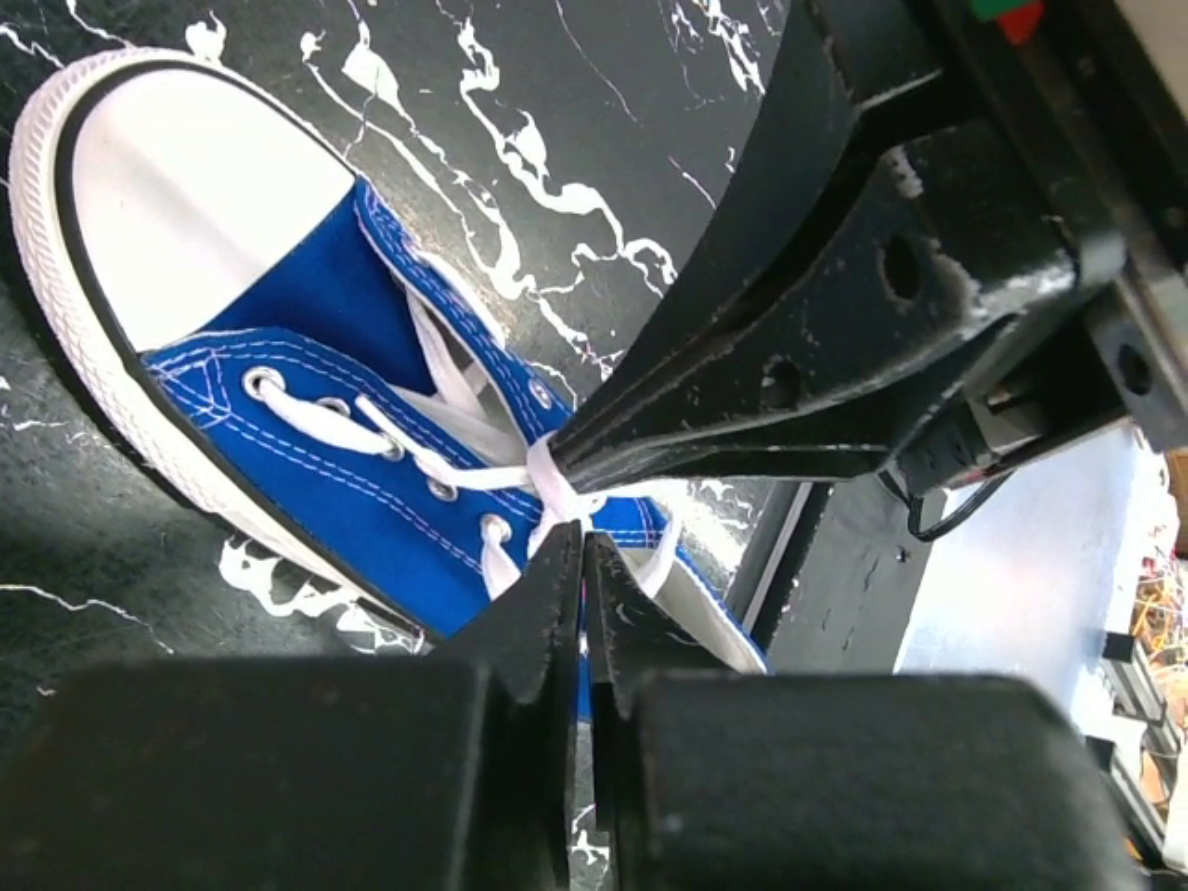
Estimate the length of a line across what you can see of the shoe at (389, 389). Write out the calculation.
True size ≈ 8.5 cm
Edge pixels: (245, 531), (478, 303)
Size in the image = sqrt((478 - 245)^2 + (531 - 303)^2) = 326 px
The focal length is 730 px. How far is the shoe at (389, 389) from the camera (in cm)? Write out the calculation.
Distance from the camera = focal length * true size / size in the image = 730 * 8.5 / 326 = 19.0 cm
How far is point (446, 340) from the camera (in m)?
0.186
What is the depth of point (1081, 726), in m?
0.676
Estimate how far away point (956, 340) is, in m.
0.081
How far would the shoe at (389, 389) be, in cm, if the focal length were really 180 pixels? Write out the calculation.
Distance from the camera = focal length * true size / size in the image = 180 * 8.5 / 326 = 4.7 cm
